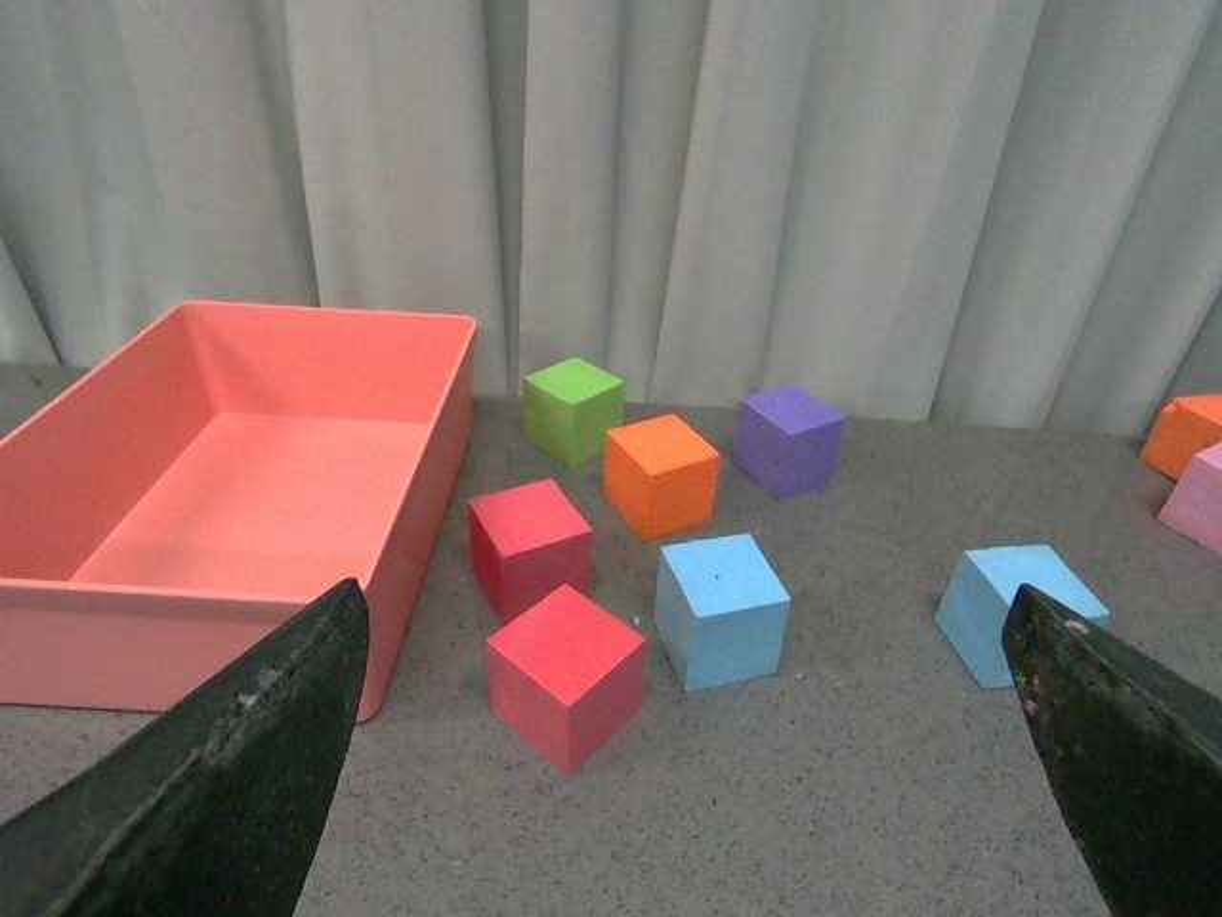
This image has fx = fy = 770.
To tow the resting block near 986,581 farther from the purple cube near 787,438, which way should the robot drag it, left or right?
right
With the camera turned upside down around its lens axis, which side of the resting block near 986,581 would the purple cube near 787,438 be on, left or right?
right
If each object's y is its pixel distance from the top edge of the image, which is nearer zero, the resting block near 986,581 or the purple cube near 787,438?
the purple cube
